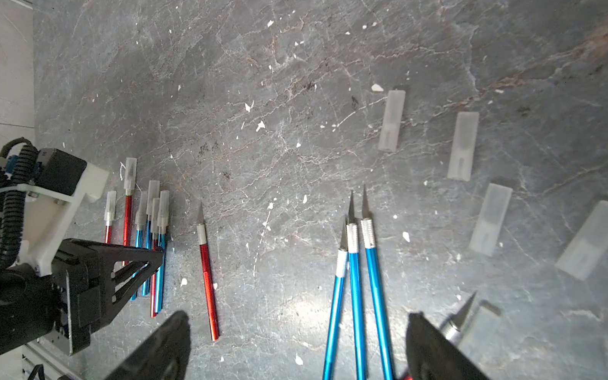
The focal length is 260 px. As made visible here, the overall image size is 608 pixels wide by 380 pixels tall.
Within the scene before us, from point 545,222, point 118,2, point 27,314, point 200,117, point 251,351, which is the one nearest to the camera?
point 545,222

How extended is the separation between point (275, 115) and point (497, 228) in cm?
18.6

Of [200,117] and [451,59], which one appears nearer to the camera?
[451,59]

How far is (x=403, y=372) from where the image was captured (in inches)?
7.69

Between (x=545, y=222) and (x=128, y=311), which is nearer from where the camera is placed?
(x=545, y=222)

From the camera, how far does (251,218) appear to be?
0.257 metres

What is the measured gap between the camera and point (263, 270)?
25.2 centimetres

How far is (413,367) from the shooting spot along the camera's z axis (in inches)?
3.61

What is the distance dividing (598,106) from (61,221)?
36.2 cm

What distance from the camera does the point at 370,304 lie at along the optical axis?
0.204 meters

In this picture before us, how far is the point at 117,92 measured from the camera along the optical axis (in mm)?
367

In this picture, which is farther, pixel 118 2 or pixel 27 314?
pixel 118 2

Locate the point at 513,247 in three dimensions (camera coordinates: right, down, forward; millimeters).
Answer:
(128, 32, 161)

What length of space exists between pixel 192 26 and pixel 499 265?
0.356 m

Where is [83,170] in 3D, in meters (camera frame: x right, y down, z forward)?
(-0.182, -0.015, 0.209)

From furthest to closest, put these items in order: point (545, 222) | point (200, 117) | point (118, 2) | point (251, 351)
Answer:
point (118, 2), point (200, 117), point (251, 351), point (545, 222)

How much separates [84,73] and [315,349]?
0.519m

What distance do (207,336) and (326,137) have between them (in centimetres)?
24.2

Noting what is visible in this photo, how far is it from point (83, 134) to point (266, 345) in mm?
436

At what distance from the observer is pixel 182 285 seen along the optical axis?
1.018 ft

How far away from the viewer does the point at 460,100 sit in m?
0.170

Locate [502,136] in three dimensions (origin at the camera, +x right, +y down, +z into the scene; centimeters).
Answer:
(12.3, -3.2, 16.0)

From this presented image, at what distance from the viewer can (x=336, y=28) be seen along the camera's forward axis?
0.207 metres
